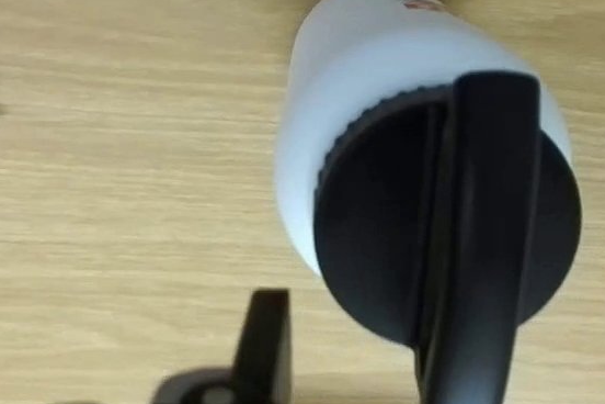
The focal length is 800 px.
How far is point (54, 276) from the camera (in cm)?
46.0
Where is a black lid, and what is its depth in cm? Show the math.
Pixel: (398, 260)
Edge pixels: (398, 95), (506, 378)
Apparent span = sqrt((506 - 398)^2 + (378 - 95)^2) = 303 px
Real span: about 7.2 cm
Depth = focal length * real span / apparent span = 800 * 7.2 / 303 = 19.0 cm
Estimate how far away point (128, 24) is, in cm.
41.2
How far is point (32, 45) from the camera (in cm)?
41.4
